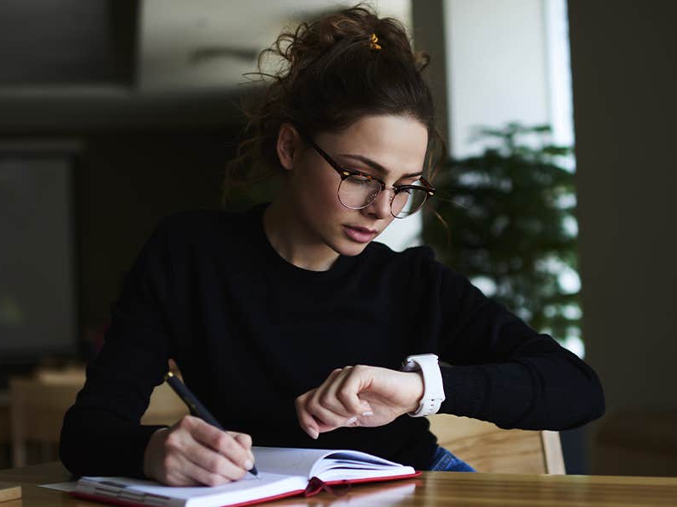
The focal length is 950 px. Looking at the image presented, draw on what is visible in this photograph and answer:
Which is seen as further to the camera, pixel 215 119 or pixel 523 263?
pixel 215 119

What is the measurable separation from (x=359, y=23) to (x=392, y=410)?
609 millimetres

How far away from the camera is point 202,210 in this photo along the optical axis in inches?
59.6

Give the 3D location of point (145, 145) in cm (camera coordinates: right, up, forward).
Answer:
(-196, 110, 956)

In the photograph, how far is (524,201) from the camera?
3757mm

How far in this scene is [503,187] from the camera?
384 centimetres

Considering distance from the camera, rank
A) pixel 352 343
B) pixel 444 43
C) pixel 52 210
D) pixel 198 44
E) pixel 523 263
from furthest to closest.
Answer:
pixel 52 210 > pixel 198 44 > pixel 444 43 > pixel 523 263 > pixel 352 343

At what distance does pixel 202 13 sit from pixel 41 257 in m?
4.24

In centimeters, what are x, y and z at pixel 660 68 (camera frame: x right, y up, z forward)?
(95, 55, 281)

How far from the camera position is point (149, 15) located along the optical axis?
19.2ft

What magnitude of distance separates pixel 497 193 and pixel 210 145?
6194 mm

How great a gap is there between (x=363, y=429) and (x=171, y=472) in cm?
38

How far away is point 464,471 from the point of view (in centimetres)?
132

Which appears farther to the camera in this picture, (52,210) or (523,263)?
(52,210)

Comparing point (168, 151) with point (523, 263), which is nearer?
point (523, 263)

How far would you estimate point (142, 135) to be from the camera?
9.57 metres

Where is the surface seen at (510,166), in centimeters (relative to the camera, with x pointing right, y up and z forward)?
(68, 35, 377)

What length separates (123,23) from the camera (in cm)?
657

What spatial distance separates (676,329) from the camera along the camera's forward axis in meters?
2.78

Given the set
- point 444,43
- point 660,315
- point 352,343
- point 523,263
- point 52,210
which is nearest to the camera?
point 352,343

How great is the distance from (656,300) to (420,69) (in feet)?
5.74

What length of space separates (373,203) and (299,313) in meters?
0.21

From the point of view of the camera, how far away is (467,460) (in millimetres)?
1484
